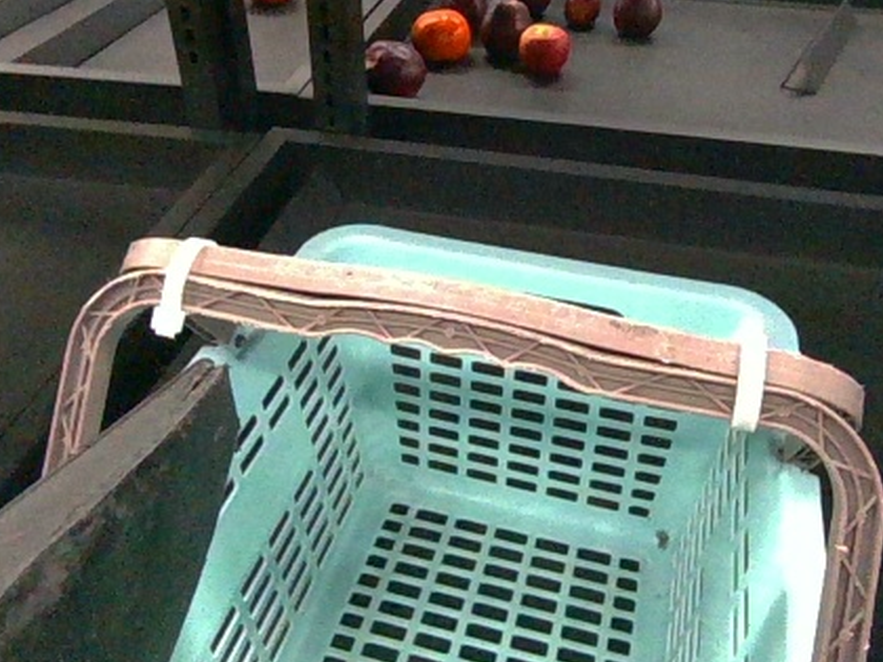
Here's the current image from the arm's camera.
[request] the orange fruit how wide
A: 34cm B: 18cm C: 9cm
[reply] C
[request] Find the distance between the orange fruit and the camera.
A: 225cm B: 126cm
[reply] B
